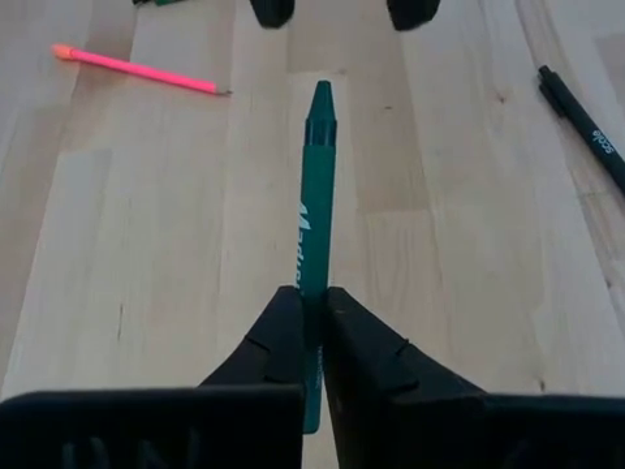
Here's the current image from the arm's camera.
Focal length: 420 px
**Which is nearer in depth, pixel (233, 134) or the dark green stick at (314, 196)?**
the dark green stick at (314, 196)

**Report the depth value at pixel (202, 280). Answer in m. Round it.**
0.28 m

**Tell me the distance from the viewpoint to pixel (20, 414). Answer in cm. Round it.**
3 cm

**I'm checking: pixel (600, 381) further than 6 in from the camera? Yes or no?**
yes

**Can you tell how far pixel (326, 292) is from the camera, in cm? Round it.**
10 cm

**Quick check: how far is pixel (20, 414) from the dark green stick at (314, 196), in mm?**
80 mm

